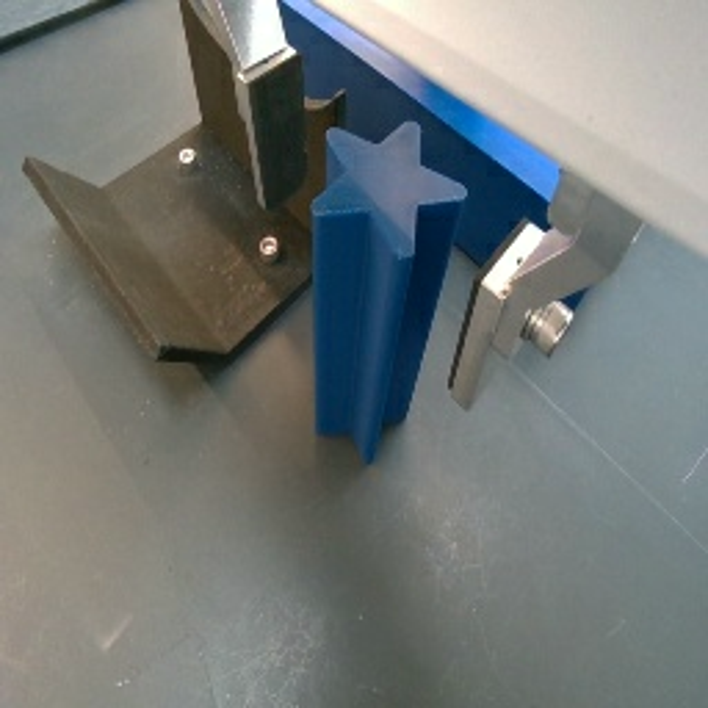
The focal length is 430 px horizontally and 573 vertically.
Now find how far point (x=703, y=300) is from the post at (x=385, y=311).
Approx. 22.4 cm.
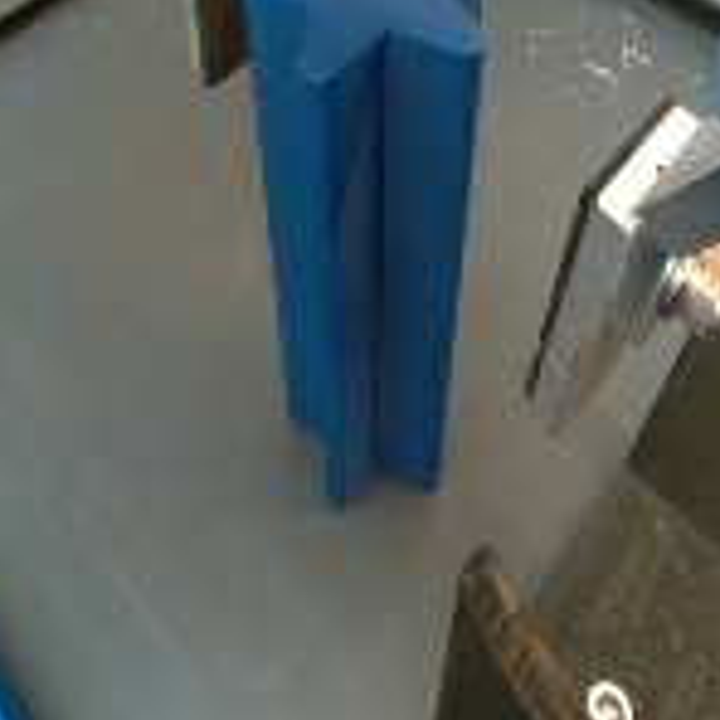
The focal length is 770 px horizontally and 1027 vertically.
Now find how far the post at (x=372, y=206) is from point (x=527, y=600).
Approx. 8.5 cm.
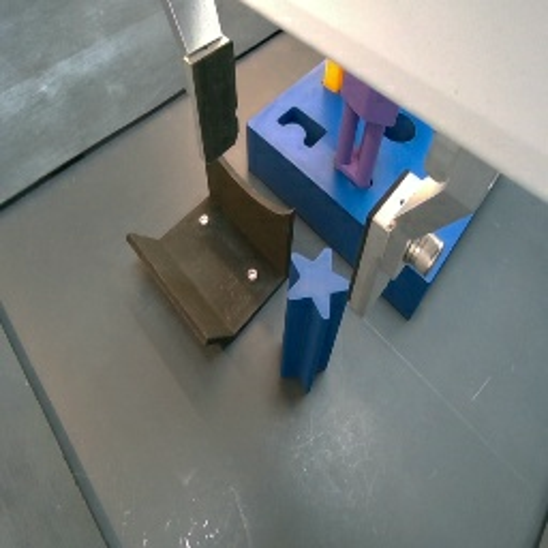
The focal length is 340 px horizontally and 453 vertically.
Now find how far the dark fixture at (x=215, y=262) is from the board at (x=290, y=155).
Approx. 11.4 cm.
